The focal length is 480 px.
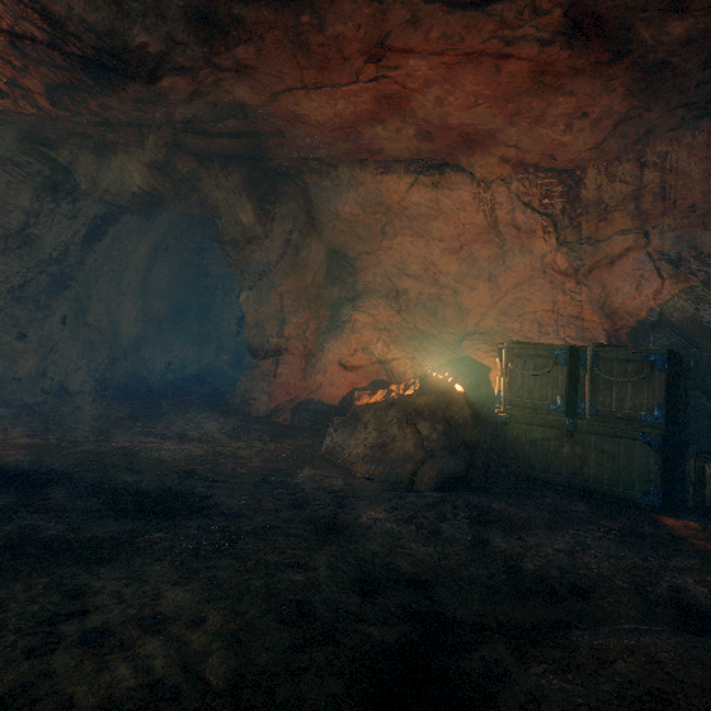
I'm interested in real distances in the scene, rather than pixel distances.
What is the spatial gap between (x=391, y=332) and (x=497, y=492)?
5162mm

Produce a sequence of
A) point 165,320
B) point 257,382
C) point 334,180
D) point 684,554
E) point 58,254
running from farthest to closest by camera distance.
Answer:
point 165,320, point 58,254, point 257,382, point 334,180, point 684,554

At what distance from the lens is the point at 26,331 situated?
37.1 feet

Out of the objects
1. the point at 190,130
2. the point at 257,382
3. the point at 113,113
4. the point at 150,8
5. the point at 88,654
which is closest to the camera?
the point at 88,654

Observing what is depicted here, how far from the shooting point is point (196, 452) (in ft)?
22.8

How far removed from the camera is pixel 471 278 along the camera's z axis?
10.1 m

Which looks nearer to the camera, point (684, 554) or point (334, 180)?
point (684, 554)

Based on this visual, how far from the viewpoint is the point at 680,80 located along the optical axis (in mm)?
5312

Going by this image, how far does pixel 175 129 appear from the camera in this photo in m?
8.02

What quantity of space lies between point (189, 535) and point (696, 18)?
252 inches

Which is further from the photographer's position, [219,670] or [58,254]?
[58,254]

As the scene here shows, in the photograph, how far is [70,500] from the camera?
497 cm

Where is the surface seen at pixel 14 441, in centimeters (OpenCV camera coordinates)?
(-462, 114, 708)

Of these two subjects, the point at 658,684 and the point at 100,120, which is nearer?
the point at 658,684

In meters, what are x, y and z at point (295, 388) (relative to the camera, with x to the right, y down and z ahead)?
(-1.23, 0.66, 10.27)

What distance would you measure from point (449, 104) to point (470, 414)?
4256mm

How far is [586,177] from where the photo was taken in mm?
7657

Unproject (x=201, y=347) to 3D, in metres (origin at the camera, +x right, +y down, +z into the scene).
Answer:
(-6.01, -0.37, 19.65)

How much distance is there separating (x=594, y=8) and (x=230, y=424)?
8.34 m

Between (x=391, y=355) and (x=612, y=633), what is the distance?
24.4 ft

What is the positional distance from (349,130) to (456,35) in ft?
10.8

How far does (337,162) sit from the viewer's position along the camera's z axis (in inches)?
358

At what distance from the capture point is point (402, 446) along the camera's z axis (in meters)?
6.25
